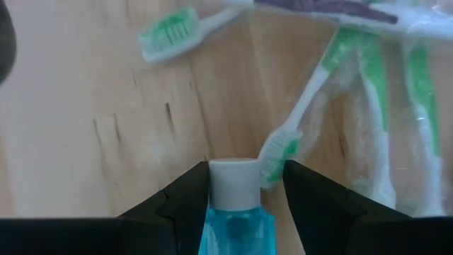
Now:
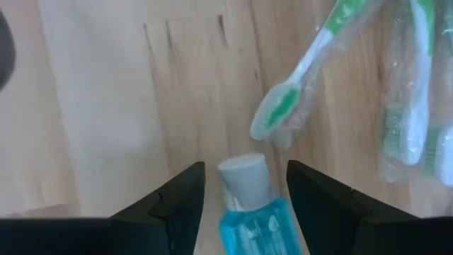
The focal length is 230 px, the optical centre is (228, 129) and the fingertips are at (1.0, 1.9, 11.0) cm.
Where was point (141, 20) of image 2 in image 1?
[90, 116]
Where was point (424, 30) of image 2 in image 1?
[377, 104]
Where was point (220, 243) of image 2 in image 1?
out of view
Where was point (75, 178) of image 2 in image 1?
out of view
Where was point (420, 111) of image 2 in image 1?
[386, 191]
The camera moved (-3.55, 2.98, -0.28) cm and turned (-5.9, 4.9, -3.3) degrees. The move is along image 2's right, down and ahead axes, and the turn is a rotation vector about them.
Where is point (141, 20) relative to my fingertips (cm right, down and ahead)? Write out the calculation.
Match in image 1: (90, 116)
Lens distortion: small
With the camera's turn undone = (90, 116) rotated by (5.9, -4.9, 3.3) degrees = (61, 81)
Disparity in x = 61 - 141 = -80 px
Pixels from centre = 61 - 228 = -167 px
Depth = (focal length · move right - pixels from centre · move ahead) / disparity = (230 · (-3.55) - (-167) · (-0.28)) / (-80) = (-816.5 - 46.76) / (-80) = -863.26 / (-80) = 10.8 cm
Right of the camera = (x - centre x) · depth / focal length = (141 - 228) · 10.8 / 230 = -4.1 cm
Down from the camera = (y - centre y) · depth / focal length = (20 - 129) · 10.8 / 230 = -5.1 cm
From the fingertips = (right, down, depth) - fingertips = (-4.1, -5.1, 10.8) - (1.0, 1.9, 11.0) = (-5.1, -7.0, -0.2) cm
Would the fingertips close on that exact spot? no
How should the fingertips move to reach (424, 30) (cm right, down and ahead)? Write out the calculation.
Match in image 1: (377, 104)
Lens distortion: small
With the camera's turn undone = (377, 104) rotated by (5.9, -4.9, 3.3) degrees = (354, 89)
Disparity in x = 354 - 424 = -70 px
Pixels from centre = 354 - 228 = 126 px
Depth = (focal length · move right - pixels from centre · move ahead) / disparity = (230 · (-3.55) - 126 · (-0.28)) / (-70) = (-816.5 - (-35.28)) / (-70) = -781.22 / (-70) = 11.2 cm
Right of the camera ≈ 9.7 cm
Down from the camera ≈ -4.9 cm
From the fingertips = (right, down, depth) - fingertips = (9.7, -4.9, 11.2) - (1.0, 1.9, 11.0) = (8.7, -6.8, 0.2) cm
Would the fingertips close on that exact spot? no
